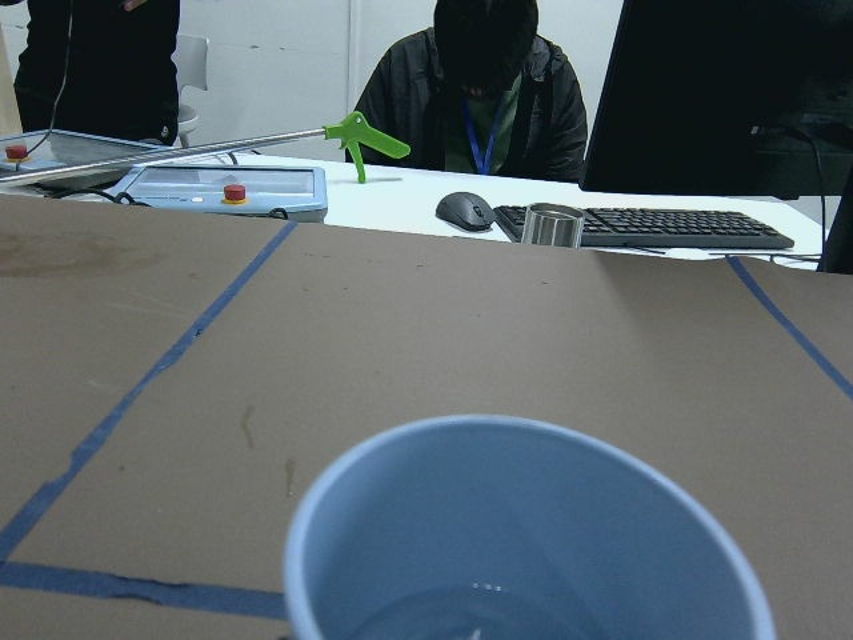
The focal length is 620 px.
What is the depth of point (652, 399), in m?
0.348
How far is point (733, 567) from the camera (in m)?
0.162
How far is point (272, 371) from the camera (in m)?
0.344
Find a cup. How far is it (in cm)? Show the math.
Location: (555, 226)
Opposite edges: (525, 222), (581, 227)
Span in pixels = sqrt((581 - 525)^2 + (227 - 222)^2) = 56 px
True span ≈ 5.3 cm
Depth = focal length * true span / span in pixels = 620 * 5.3 / 56 = 58.7 cm
